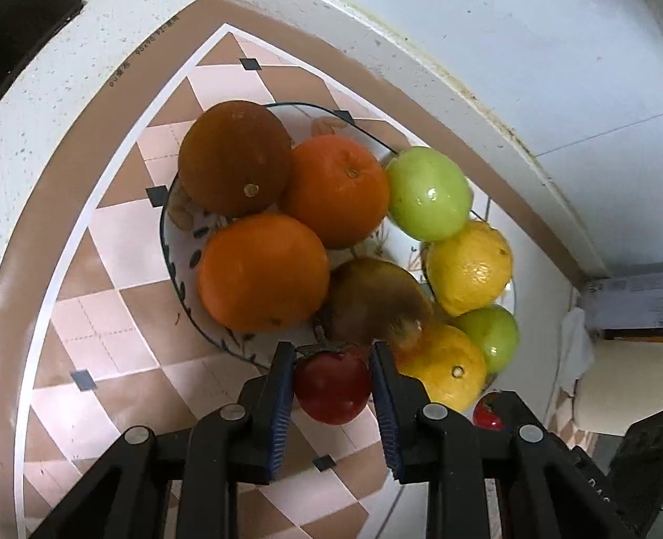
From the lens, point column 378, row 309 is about 15.3 centimetres away.
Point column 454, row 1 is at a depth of 15.8 centimetres.
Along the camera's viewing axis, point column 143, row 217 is 16.4 centimetres out.
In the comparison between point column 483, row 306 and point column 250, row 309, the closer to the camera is point column 250, row 309.
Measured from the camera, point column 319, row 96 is 22.1 centimetres away.
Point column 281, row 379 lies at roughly 9.3 centimetres from the camera.
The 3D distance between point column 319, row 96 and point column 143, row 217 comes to 15.4 centimetres.
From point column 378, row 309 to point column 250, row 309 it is 6.0 centimetres.
